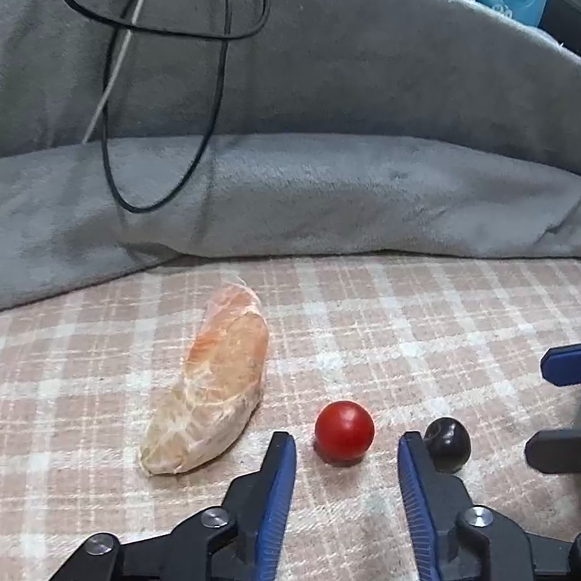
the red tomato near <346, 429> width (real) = 25 millimeters.
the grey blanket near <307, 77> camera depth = 212 millimeters.
